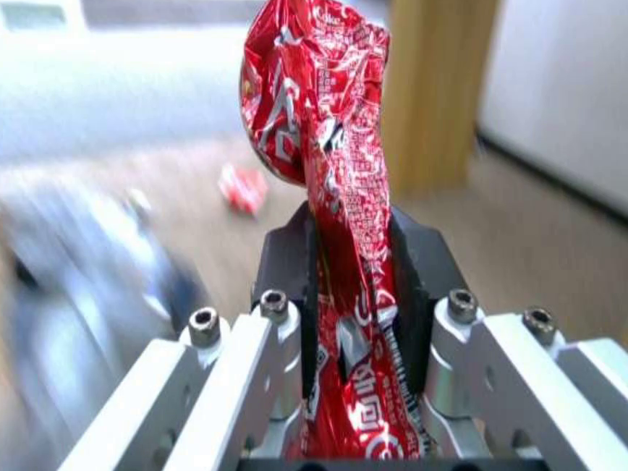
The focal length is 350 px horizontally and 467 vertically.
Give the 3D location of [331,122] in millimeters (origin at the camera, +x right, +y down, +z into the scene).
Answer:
(6, -27, 110)

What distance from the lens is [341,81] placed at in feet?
0.377

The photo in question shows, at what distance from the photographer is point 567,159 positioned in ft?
3.922

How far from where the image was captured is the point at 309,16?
0.383ft

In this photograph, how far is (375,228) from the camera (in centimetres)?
10.7

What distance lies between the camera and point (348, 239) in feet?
0.342

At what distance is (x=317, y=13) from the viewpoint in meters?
0.118

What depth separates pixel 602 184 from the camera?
43.41 inches

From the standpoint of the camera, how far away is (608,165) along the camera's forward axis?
3.546 ft

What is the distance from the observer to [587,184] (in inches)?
45.13
